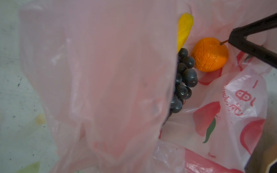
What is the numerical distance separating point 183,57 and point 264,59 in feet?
0.30

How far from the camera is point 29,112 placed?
0.13 metres

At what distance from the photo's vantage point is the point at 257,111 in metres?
0.13

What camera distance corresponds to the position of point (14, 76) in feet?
0.45

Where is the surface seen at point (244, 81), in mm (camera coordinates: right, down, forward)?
(134, -6, 137)

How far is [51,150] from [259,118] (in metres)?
0.25

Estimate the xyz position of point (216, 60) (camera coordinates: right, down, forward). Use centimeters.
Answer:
(12.6, -3.9, 17.5)

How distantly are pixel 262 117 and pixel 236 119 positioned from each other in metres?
0.03

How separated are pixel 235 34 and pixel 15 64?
0.29 meters

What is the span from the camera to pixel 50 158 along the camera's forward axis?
130 millimetres

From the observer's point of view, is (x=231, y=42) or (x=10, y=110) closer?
(x=10, y=110)

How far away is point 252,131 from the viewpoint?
12.3 cm

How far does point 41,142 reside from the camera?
0.13 metres

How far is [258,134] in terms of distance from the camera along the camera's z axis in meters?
0.12

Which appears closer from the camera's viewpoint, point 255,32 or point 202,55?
point 255,32

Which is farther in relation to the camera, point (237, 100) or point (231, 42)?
point (231, 42)

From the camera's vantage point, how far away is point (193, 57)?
0.597 feet

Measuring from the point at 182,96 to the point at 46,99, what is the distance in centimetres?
18.0

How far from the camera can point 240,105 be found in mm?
130

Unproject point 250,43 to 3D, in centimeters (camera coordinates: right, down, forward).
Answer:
(14.1, -5.0, 13.6)

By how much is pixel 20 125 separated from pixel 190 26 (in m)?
0.28
